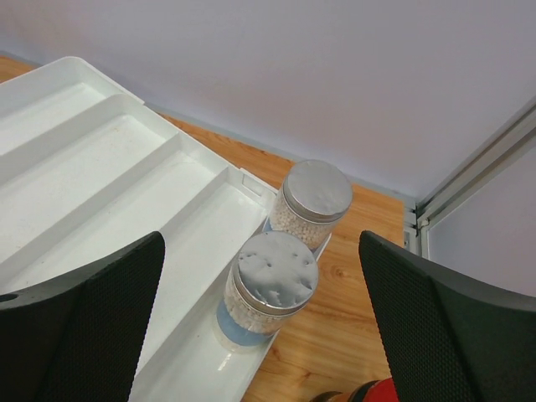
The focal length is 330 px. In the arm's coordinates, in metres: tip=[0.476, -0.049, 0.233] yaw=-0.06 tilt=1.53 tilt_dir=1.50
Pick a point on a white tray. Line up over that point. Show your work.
White tray: at (99, 173)
Spot straight below the gripper: (212, 352)
Error right in the picture: about -0.159 m
Error up in the picture: about 0.192 m
Picture right, in the arm's axes = (cos(yaw), sin(yaw)) = (cos(-0.06), sin(-0.06)) = (0.998, -0.060)
Picture up, in the arm's axes = (-sin(yaw), cos(yaw)) = (0.060, 0.998)
Move = error right * picture right + error up * picture up = -0.159 * (0.998, -0.060) + 0.192 * (0.060, 0.998) = (-0.147, 0.201) m
New position = tip + move = (0.476, -0.049) + (-0.147, 0.201) = (0.329, 0.152) m
Length of the move = sqrt((-0.147)^2 + 0.201^2) = 0.249 m
Lined up before the move (within 0.02 m)? 0.249 >= 0.02, so no
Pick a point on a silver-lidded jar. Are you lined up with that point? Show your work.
Silver-lidded jar: at (313, 200)
Spot straight below the gripper: (212, 352)
Error right in the picture: about 0.054 m
Error up in the picture: about 0.080 m
Picture right, in the arm's axes = (cos(yaw), sin(yaw)) = (cos(-0.06), sin(-0.06)) = (0.998, -0.060)
Picture up, in the arm's axes = (-sin(yaw), cos(yaw)) = (0.060, 0.998)
Move = error right * picture right + error up * picture up = 0.054 * (0.998, -0.060) + 0.080 * (0.060, 0.998) = (0.059, 0.077) m
New position = tip + move = (0.476, -0.049) + (0.059, 0.077) = (0.535, 0.028) m
Length of the move = sqrt(0.059^2 + 0.077^2) = 0.097 m
Lined up (within 0.02 m)? 0.097 >= 0.02, so no
